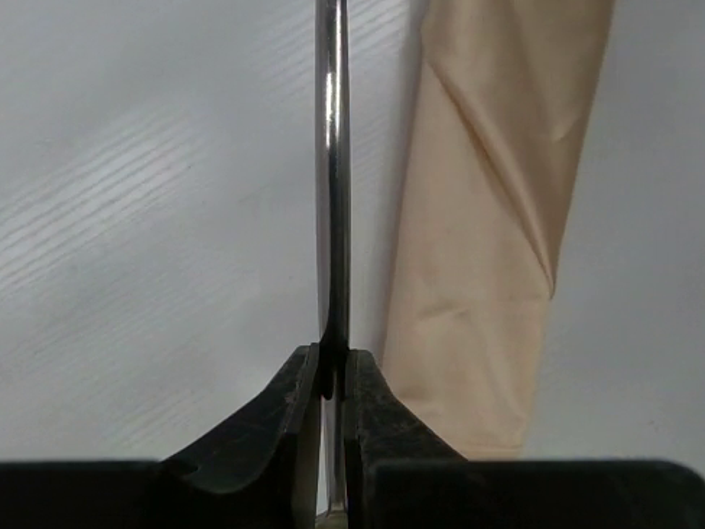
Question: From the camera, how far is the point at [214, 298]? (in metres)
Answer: 0.262 m.

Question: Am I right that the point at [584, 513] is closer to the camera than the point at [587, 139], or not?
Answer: Yes.

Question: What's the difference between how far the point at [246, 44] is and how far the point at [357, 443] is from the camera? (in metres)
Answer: 0.161 m.

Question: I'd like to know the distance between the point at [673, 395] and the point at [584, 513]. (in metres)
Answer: 0.354 m.

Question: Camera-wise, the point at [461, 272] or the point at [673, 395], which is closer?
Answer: The point at [461, 272].

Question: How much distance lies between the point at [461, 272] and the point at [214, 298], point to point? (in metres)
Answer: 0.116 m.

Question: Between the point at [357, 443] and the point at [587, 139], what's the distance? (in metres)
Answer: 0.248 m.

